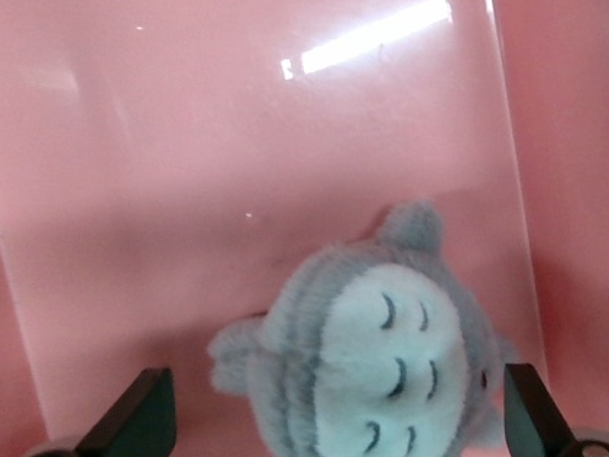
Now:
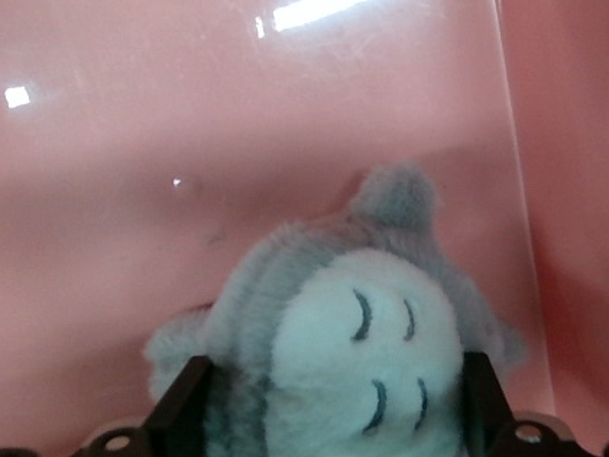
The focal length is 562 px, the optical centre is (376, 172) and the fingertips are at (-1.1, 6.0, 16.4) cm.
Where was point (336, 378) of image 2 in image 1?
[369, 355]
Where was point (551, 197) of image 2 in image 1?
[547, 228]
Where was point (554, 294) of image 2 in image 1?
[550, 308]
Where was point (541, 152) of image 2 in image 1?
[536, 191]
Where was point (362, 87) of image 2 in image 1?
[391, 136]
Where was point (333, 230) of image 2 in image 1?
[366, 250]
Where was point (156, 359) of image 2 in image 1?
[219, 355]
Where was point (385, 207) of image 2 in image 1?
[405, 234]
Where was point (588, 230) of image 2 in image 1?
[574, 255]
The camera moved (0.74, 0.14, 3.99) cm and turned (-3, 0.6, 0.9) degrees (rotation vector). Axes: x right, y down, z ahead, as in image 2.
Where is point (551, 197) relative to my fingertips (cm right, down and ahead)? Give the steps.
Match in image 1: (547, 228)
Lens distortion: small, but there's too little parallax to triangulate reliably
Estimated depth ≈ 17.0 cm
Right of the camera = (x − centre x) × depth ÷ focal length = (551 − 376) × 17.0 ÷ 562 = 5.3 cm
Down from the camera = (y − centre y) × depth ÷ focal length = (197 − 172) × 17.0 ÷ 562 = 0.8 cm
Offset = (right, down, depth) − fingertips = (5.3, 0.8, 17.0) − (-1.1, 6.0, 16.4) = (6.4, -5.2, 0.6) cm
Between the fingers? no
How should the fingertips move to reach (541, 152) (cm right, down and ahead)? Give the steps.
Match in image 1: (536, 191)
Lens distortion: small
Corrected for the turn = (536, 191) rotated by (3, -0.6, -0.9) degrees = (530, 159)
Shift in x = 530 − 541 = -11 px
Pixels from centre = 530 − 376 = 154 px
Depth = (focal length × move right − pixels from centre × move ahead) ÷ shift = (562 × 0.74 − 154 × 3.99) ÷ (-11) = (415.88 − 614.46) ÷ (-11) = -198.58 ÷ (-11) = 18.1 cm
Right of the camera = (x − centre x) × depth ÷ focal length = (541 − 376) × 18.1 ÷ 562 = 5.3 cm
Down from the camera = (y − centre y) × depth ÷ focal length = (152 − 172) × 18.1 ÷ 562 = -0.6 cm
Offset = (right, down, depth) − fingertips = (5.3, -0.6, 18.1) − (-1.1, 6.0, 16.4) = (6.4, -6.6, 1.7) cm
Between the fingers? no
